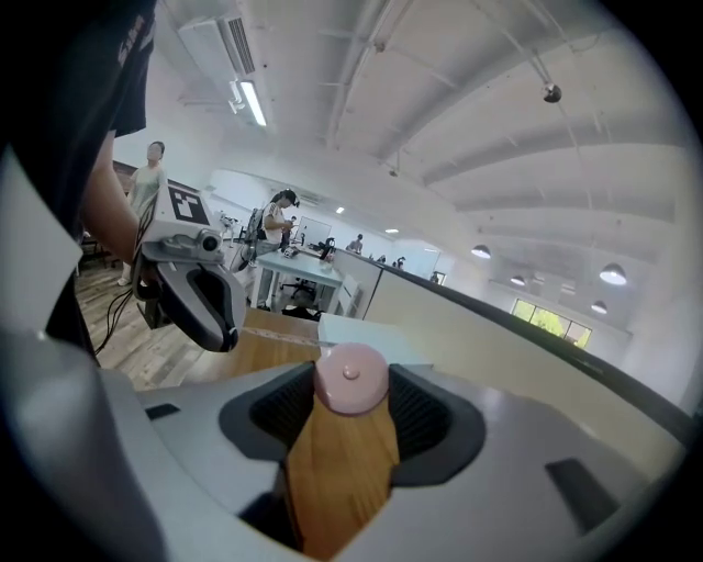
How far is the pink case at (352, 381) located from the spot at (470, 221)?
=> 6.15m.
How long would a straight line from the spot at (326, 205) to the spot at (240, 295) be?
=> 4.95m.
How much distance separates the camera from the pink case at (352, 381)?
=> 0.09m.
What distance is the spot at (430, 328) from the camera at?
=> 0.51m.
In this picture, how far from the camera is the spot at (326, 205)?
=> 4.53m.
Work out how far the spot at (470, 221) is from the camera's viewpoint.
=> 4.52m.
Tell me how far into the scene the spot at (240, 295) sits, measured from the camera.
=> 0.16m.
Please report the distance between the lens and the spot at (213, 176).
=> 3.10m.
